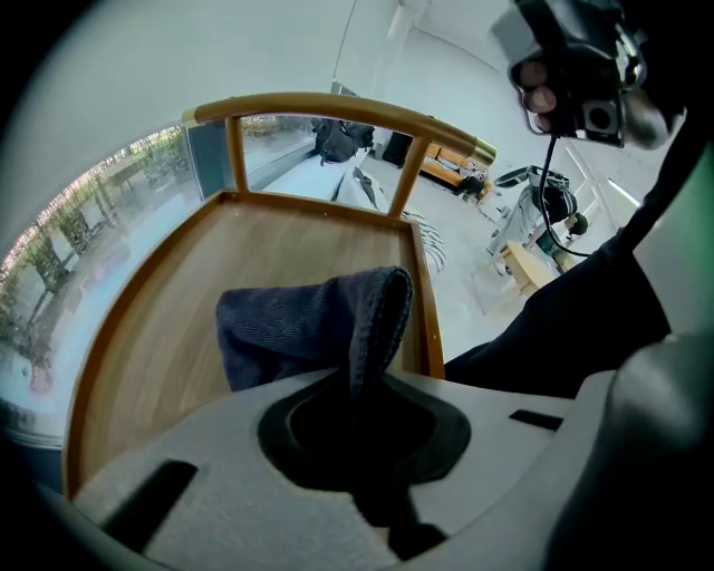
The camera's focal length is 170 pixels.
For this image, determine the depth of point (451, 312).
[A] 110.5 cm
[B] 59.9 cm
A
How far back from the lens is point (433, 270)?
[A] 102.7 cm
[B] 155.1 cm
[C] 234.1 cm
A
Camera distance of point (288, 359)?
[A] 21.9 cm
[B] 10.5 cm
B
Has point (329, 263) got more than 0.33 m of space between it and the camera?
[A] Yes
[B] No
B
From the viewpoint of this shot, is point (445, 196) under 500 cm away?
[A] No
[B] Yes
B
